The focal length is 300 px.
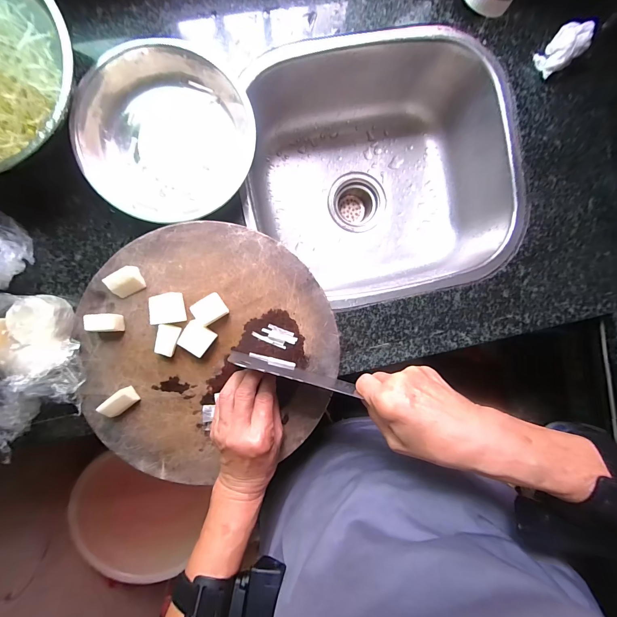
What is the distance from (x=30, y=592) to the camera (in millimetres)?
654

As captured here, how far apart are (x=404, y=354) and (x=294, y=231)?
29.1 centimetres

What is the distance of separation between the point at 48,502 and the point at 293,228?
86.7cm

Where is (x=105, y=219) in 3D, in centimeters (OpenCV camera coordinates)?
(-25.7, -11.3, 38.4)

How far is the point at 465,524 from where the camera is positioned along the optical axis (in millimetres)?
277

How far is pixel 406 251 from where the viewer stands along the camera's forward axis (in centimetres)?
59.0

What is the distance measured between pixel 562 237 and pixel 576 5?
0.308 m

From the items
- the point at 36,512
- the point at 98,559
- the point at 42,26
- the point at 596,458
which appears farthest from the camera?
the point at 98,559

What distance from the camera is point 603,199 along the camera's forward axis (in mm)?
443

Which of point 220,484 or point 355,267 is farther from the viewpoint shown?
point 355,267

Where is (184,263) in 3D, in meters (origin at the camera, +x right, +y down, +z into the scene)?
(-0.147, -0.054, 0.358)

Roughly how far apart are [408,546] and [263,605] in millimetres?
160

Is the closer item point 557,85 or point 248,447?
point 248,447

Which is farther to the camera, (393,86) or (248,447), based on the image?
(393,86)

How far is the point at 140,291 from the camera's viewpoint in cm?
35.2

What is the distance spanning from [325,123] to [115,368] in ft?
1.690

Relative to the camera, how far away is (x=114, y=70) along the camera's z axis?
13.84 inches

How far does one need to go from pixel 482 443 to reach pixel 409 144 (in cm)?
53.0

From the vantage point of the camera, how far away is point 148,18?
377 millimetres

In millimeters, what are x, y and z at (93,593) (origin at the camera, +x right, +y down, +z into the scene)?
(-560, 741, 789)

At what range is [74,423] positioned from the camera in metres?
0.399

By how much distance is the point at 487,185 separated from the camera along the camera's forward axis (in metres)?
0.485

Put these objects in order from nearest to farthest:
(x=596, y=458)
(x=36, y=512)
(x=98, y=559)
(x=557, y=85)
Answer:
(x=596, y=458) < (x=557, y=85) < (x=36, y=512) < (x=98, y=559)
